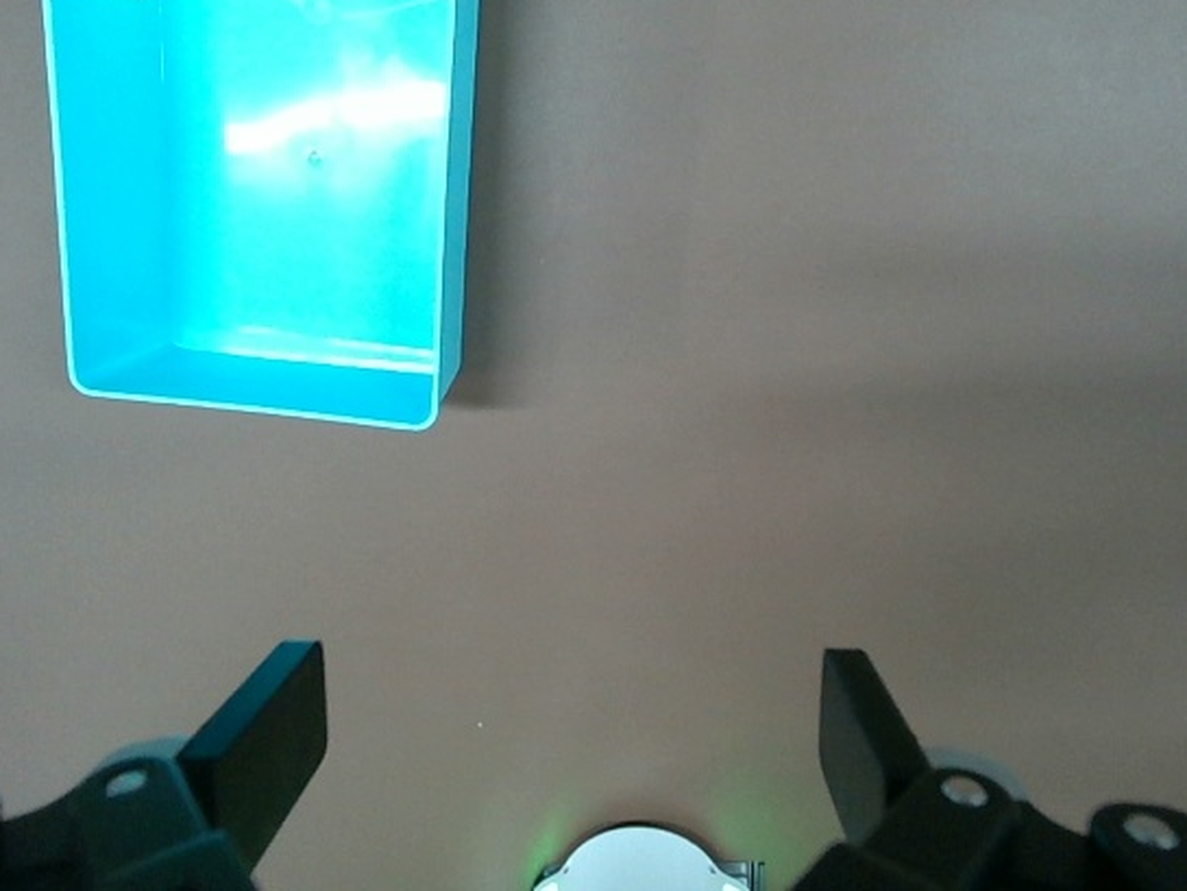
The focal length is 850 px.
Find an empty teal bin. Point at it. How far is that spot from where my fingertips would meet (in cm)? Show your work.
Where the fingertips would meet: pixel (574, 696), depth: about 16.4 cm
Empty teal bin: pixel (297, 171), depth: about 60.6 cm
Ahead = object depth - fingertip depth = 60.6 - 16.4 = 44.2 cm
Right of the fingertips: about -22.8 cm
Down from the fingertips: about -21.1 cm
Distance = sqrt(ahead^2 + right^2 + down^2) = sqrt(44.2^2 + (-22.8)^2 + (-21.1)^2) = 54.0 cm
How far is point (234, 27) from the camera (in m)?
0.586
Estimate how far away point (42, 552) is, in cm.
68.2
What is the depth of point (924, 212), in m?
0.593
